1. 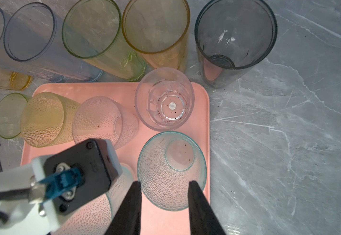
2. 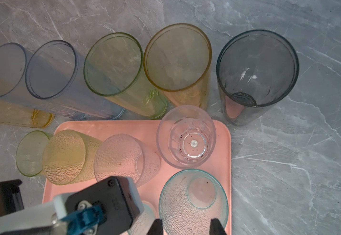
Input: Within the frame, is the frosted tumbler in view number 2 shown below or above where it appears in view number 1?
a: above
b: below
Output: b
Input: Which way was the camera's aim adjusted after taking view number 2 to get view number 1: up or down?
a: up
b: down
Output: b
